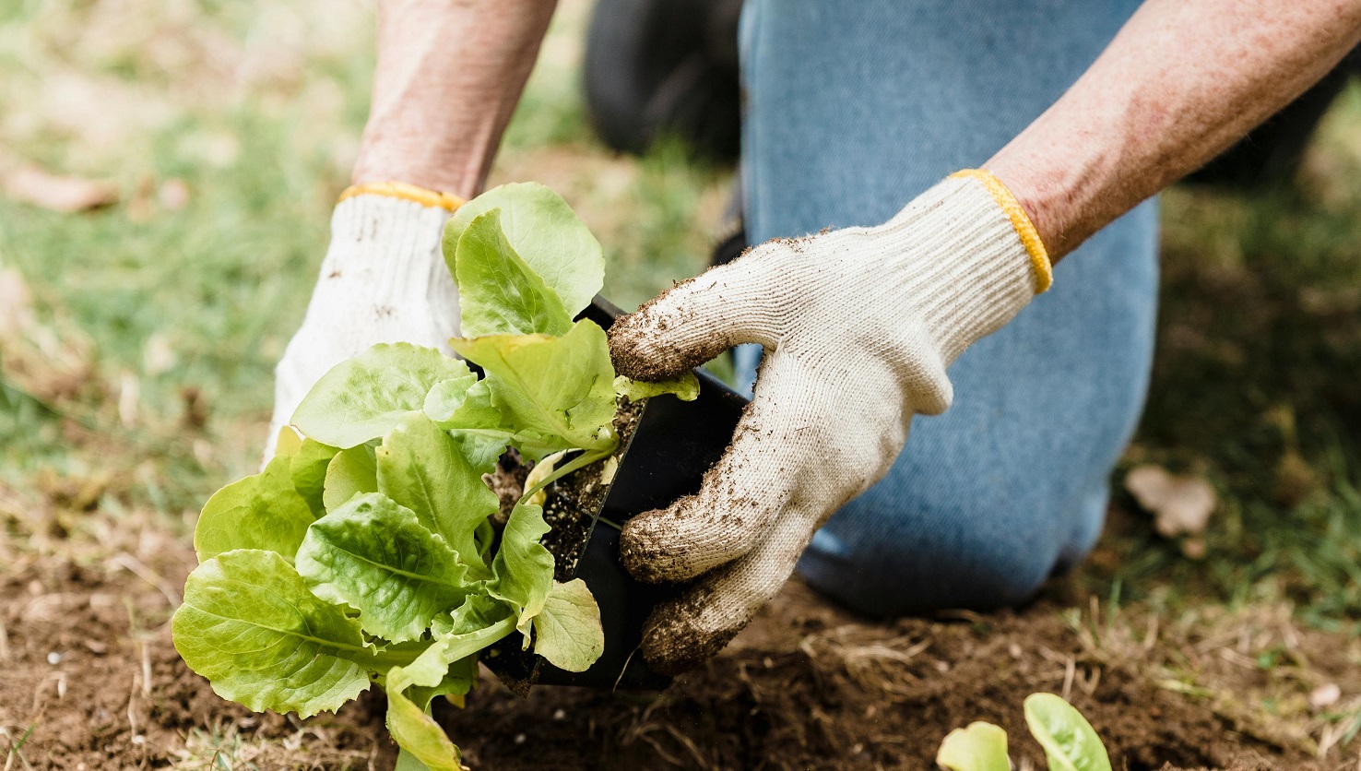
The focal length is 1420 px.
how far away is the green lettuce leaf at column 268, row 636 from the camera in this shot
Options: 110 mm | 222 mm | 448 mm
448 mm
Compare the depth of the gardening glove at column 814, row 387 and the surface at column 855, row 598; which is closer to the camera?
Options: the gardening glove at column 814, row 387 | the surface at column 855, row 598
the gardening glove at column 814, row 387
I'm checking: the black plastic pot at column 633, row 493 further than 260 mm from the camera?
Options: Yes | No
Yes
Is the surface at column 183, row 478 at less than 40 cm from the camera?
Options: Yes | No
No
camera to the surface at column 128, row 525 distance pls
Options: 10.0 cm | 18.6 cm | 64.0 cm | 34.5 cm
64.0 cm
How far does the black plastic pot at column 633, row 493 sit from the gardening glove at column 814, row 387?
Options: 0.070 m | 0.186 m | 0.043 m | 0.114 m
0.070 m
